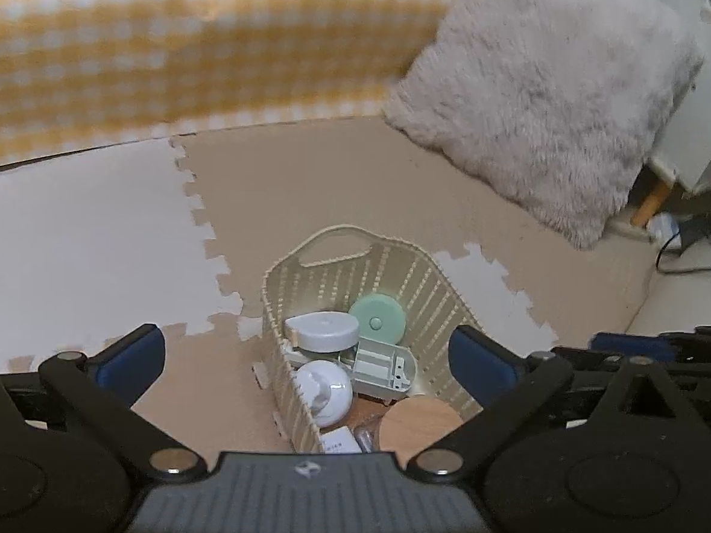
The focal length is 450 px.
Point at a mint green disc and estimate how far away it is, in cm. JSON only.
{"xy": [376, 321], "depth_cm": 36.1}
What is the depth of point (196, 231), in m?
0.450
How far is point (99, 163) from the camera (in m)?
0.505
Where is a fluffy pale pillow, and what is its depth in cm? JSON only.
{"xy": [549, 67], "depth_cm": 46.3}
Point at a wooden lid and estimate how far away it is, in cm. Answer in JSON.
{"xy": [420, 424], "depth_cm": 28.3}
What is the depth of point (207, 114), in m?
0.568
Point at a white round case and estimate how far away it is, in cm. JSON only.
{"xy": [322, 330], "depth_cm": 32.9}
